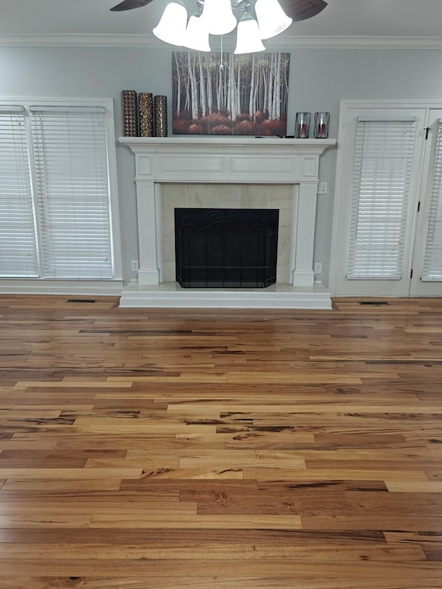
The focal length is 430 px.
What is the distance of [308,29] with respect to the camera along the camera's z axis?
3856 mm

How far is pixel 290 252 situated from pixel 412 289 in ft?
4.70

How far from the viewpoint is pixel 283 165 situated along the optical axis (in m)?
4.36

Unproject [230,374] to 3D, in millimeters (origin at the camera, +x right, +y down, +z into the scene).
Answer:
(68, 545, 2972)

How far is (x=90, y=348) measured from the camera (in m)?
3.41

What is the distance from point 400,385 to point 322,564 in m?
1.57

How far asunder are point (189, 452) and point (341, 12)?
11.4 feet

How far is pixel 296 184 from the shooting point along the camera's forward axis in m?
4.44

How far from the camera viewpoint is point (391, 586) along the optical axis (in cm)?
147

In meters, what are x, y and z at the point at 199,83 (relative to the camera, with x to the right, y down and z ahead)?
(-0.22, -2.11, 4.27)

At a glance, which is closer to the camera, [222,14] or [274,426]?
[222,14]

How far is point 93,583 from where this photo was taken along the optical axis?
58.5 inches

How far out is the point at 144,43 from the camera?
13.7 ft

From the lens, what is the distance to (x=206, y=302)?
4.37 meters

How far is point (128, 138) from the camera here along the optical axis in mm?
4226

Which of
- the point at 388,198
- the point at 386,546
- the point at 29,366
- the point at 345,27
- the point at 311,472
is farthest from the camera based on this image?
the point at 388,198

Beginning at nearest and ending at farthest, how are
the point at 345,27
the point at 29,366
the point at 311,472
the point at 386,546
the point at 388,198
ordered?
the point at 386,546, the point at 311,472, the point at 29,366, the point at 345,27, the point at 388,198

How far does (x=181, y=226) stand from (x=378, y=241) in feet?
7.04

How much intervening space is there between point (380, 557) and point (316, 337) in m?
2.14

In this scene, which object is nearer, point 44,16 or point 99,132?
point 44,16

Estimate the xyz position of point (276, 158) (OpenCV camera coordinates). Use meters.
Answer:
(0.57, -1.38, 4.34)

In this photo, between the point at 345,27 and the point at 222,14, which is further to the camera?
the point at 345,27

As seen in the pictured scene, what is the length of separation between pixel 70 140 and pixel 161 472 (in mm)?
3649
